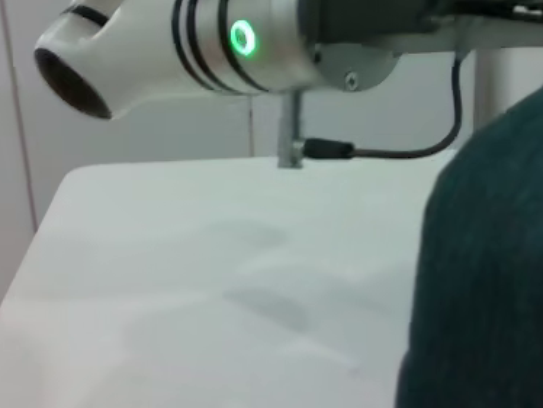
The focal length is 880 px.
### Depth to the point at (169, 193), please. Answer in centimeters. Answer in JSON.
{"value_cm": 63.3}

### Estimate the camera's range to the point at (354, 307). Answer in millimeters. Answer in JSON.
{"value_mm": 468}

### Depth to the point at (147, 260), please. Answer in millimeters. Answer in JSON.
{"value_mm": 533}

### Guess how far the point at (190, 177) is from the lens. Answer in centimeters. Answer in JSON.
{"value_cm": 66.1}

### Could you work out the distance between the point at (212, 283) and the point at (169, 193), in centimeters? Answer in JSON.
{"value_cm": 14.9}

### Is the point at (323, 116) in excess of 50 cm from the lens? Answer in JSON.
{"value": true}

